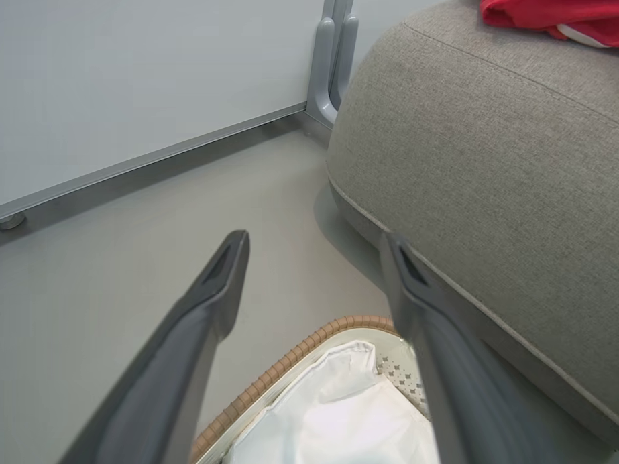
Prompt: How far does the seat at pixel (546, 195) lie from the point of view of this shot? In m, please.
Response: 0.268 meters

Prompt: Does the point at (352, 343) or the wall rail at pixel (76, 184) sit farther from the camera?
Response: the wall rail at pixel (76, 184)

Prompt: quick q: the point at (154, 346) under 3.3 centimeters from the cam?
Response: no

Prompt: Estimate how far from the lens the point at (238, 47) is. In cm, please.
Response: 48.7 centimeters

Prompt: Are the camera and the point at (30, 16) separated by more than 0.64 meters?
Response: no

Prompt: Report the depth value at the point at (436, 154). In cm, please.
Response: 32.0 centimeters

